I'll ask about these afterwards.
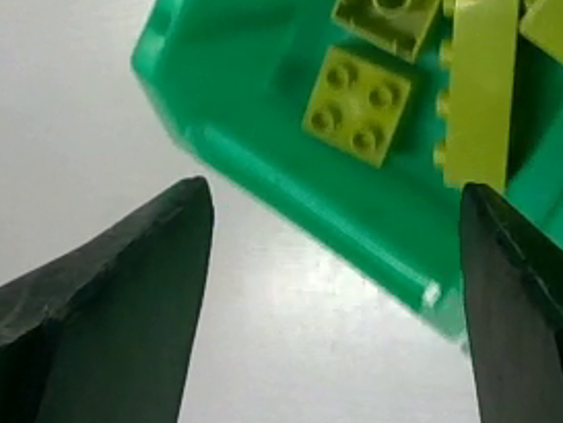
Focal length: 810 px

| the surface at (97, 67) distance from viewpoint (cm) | 33.3 |
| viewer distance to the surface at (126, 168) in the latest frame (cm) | 34.1 |
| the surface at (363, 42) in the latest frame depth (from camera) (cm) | 27.3 |
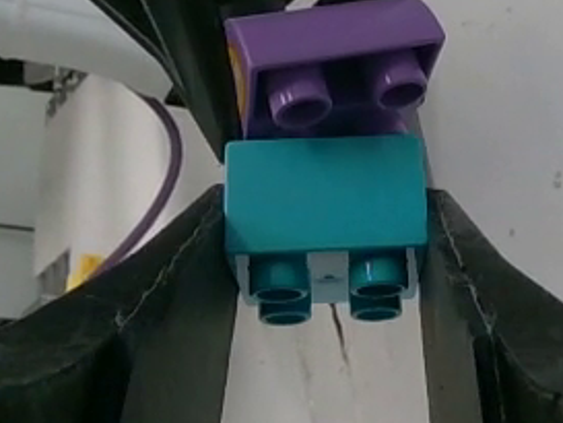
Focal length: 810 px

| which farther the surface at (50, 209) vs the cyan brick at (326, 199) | surface at (50, 209) |
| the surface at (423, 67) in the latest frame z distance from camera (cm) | 12.6 |
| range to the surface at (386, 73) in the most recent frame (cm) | 12.2 |
